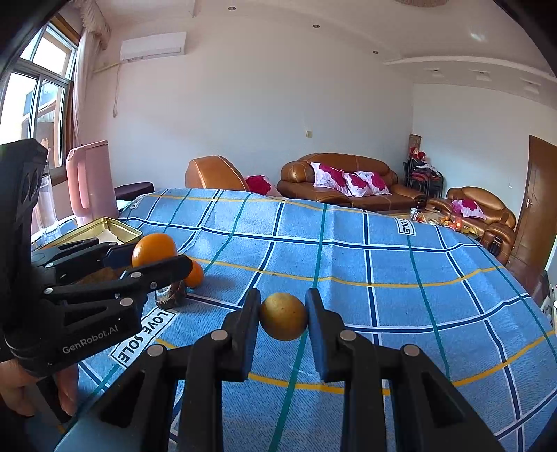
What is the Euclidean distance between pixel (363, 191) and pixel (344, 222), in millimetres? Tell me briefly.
The direct distance between pixel (363, 191) and pixel (344, 222) works out to 2299 mm.

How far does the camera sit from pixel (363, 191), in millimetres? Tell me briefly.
The camera is separated from pixel (363, 191) by 2407 mm.

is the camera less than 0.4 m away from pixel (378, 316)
Yes

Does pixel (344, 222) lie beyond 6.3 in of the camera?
Yes

